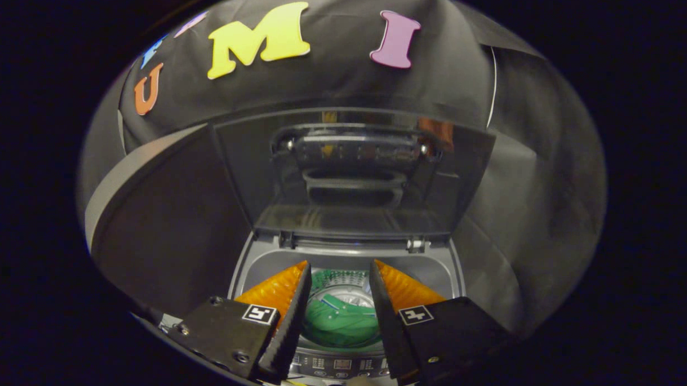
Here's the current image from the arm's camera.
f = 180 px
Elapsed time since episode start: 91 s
Question: What's the range from the camera to the point at (342,100) (cm)? Tell me briefly.
Answer: Approximately 48.6cm.

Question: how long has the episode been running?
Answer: It has been running for 91 seconds.

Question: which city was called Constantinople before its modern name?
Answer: Istanbul was formerly called Constantinople.

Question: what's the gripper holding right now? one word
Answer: Nothing

Question: Depth estimate for the top-loading washing machine near (262,258), please. (in cm) Tell me briefly.
Answer: Depth: 24.9cm.

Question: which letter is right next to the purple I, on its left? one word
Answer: M

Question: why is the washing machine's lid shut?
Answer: It isn't shut, the lid is standing open.

Question: Give me the range from the camera to the point at (205,192). (in cm) Tell me briefly.
Answer: Approximately 24.4cm.

